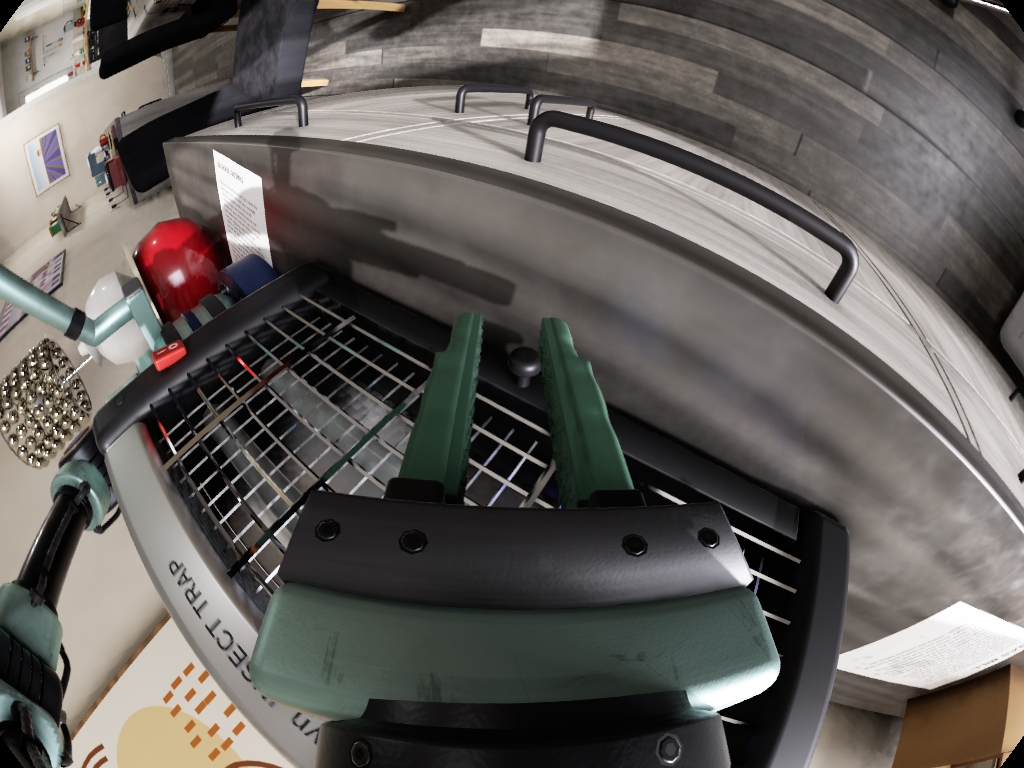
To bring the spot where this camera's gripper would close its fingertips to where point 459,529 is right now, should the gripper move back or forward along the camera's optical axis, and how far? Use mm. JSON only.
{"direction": "back", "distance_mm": 108}

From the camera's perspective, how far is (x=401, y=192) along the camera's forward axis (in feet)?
0.63

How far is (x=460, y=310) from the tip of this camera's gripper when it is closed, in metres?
0.07

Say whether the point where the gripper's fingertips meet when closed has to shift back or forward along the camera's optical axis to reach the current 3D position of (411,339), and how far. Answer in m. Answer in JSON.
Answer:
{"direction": "forward", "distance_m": 0.058}

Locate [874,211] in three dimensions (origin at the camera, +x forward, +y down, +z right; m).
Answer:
(0.559, -0.441, 0.927)

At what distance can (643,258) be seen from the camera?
0.477 feet

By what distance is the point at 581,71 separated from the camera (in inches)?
30.54

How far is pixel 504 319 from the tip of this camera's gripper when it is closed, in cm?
4.6

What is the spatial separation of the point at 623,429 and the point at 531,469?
8.9 centimetres

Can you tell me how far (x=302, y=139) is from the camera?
0.23 metres

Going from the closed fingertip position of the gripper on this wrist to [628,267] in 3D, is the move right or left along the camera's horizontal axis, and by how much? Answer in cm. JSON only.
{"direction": "right", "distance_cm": 5.1}

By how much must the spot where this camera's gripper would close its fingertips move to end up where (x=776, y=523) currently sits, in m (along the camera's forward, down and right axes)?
(-0.013, 0.097, 0.140)

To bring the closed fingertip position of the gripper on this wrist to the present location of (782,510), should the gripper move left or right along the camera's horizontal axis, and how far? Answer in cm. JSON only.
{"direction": "right", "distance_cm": 14.8}

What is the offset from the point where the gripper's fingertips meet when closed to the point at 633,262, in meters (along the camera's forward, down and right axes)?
(-0.018, -0.029, 0.053)

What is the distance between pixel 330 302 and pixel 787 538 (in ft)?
1.17

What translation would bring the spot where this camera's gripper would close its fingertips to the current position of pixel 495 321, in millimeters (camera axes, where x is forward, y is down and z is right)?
(49, -13, -9)

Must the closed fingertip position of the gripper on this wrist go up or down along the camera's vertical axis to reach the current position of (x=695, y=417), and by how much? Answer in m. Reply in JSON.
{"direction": "down", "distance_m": 0.041}

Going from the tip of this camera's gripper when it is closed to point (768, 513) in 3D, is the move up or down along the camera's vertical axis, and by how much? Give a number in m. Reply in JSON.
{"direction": "down", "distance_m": 0.092}

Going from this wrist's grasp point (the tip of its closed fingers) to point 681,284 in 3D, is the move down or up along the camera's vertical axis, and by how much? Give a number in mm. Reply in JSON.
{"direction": "up", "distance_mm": 19}
